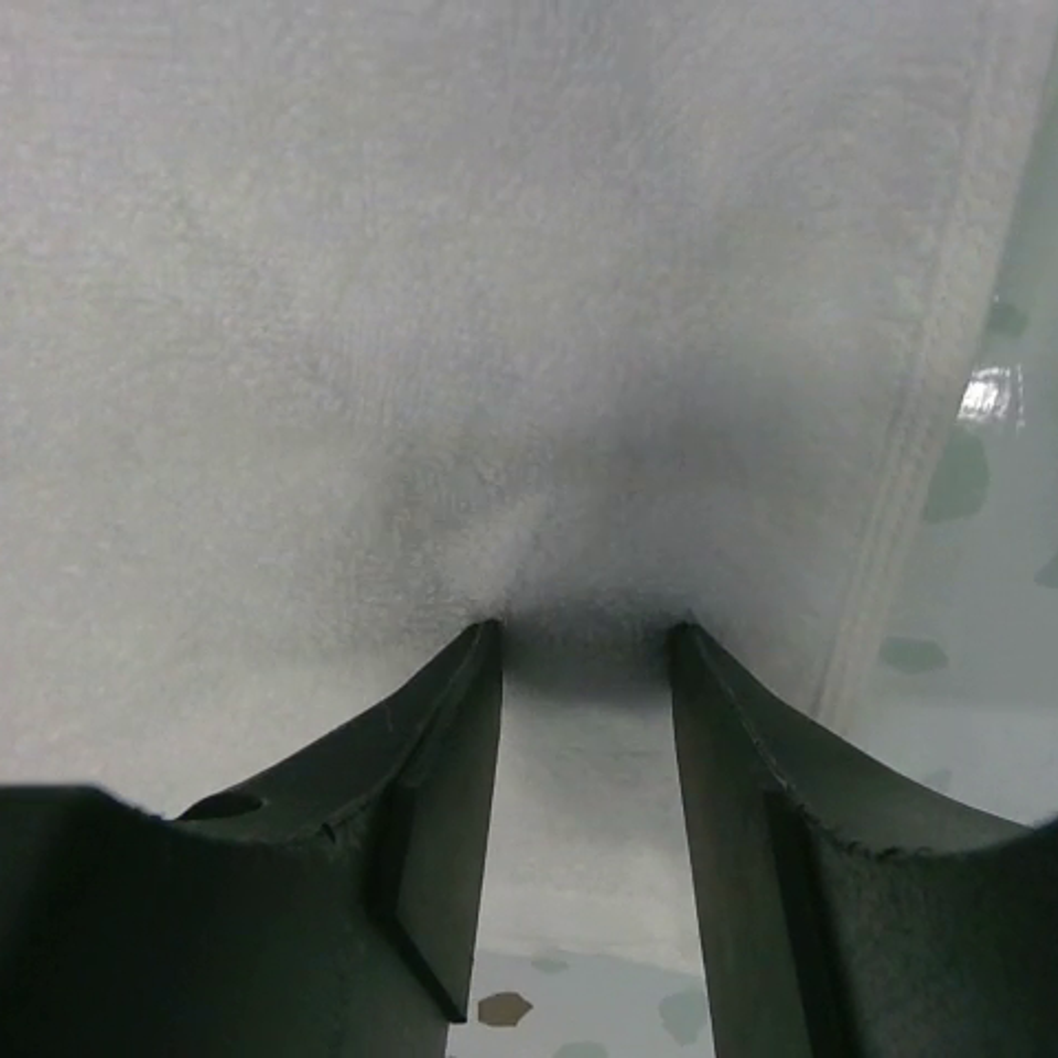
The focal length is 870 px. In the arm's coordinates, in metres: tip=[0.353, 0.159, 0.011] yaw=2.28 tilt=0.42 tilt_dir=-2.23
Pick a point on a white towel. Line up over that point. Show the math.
White towel: at (314, 336)
Going straight down, the gripper lands at: (587, 634)
Offset right in the picture ≈ -0.040 m
Offset up in the picture ≈ 0.053 m
Picture right, in the arm's axes = (cos(yaw), sin(yaw)) = (cos(2.28), sin(2.28)) = (-0.651, 0.759)
Picture up, in the arm's axes = (-sin(yaw), cos(yaw)) = (-0.759, -0.651)
Move = offset right * picture right + offset up * picture up = -0.040 * (-0.651, 0.759) + 0.053 * (-0.759, -0.651) = (-0.014, -0.065) m
New position = tip + move = (0.353, 0.159) + (-0.014, -0.065) = (0.339, 0.094) m
Distance to move = sqrt((-0.014)^2 + (-0.065)^2) = 0.066 m
Lined up already (within 0.02 m)? 0.066 >= 0.02, so no
